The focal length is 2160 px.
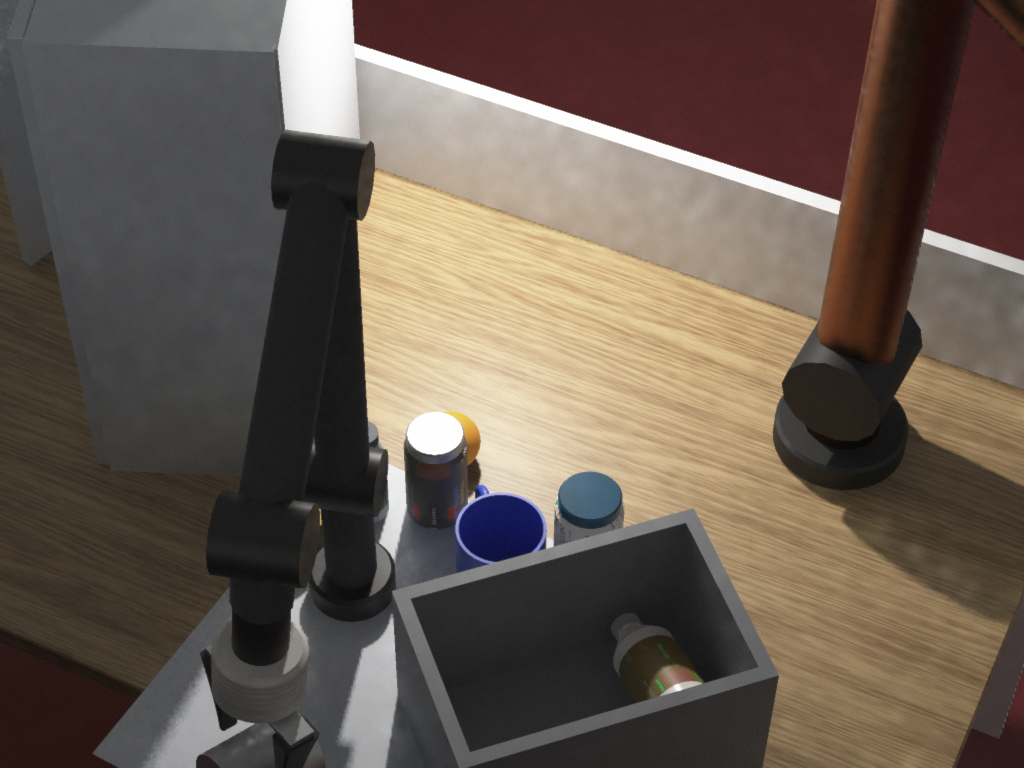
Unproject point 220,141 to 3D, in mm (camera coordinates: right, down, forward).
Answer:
(-261, -217, 1939)

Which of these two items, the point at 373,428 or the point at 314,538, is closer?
the point at 314,538

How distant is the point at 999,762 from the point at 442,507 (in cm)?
100.6

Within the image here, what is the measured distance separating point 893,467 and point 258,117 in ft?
2.635

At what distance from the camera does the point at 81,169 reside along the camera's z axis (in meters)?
1.974

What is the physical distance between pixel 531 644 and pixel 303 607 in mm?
243

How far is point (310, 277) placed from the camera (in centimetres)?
171.7

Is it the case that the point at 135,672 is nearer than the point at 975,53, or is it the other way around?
the point at 135,672

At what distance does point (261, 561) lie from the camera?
5.321 ft

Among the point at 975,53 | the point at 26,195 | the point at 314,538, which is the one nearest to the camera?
the point at 314,538

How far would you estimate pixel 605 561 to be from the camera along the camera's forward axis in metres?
2.047

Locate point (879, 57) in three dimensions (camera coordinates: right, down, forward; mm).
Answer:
(324, -288, 1909)

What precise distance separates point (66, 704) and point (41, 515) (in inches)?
27.05

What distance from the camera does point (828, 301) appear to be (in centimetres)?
215.5

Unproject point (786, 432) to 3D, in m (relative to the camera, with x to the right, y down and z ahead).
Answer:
(0.292, 0.052, 2.299)

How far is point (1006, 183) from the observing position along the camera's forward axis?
355.9 cm

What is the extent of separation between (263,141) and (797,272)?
0.732m

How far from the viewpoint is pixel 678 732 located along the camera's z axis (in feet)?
6.384

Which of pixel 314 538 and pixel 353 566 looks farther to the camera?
pixel 353 566

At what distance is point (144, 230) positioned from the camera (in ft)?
6.655

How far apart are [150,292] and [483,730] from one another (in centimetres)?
53.1

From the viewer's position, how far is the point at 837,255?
2105 mm

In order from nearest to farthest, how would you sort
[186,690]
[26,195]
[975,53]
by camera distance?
[186,690] → [26,195] → [975,53]
